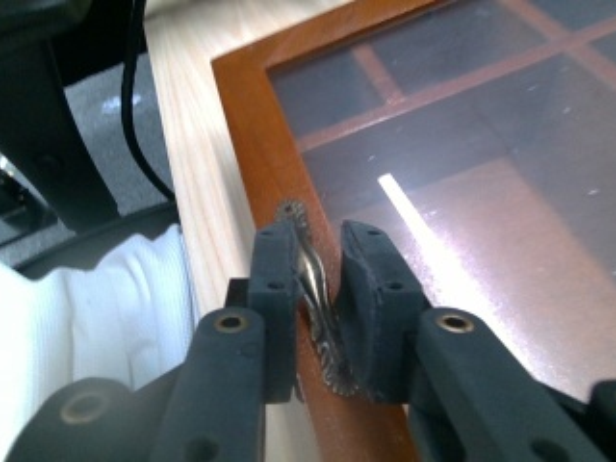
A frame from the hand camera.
the point at (332, 372) depth (from camera) - 9.5 centimeters
the point at (374, 353) z distance from camera - 8.2 centimeters
d(the point at (145, 345), the point at (380, 256)) - 23.0 centimeters
the point at (335, 418) observed depth - 9.1 centimeters
